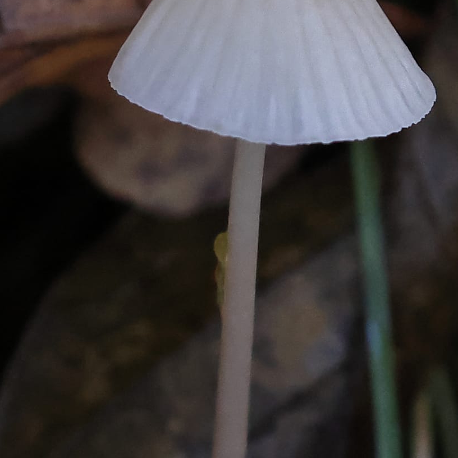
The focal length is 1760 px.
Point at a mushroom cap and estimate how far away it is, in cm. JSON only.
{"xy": [273, 41], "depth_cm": 10.6}
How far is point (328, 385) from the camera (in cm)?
13.7
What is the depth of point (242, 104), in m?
0.105
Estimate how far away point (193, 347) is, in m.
0.136
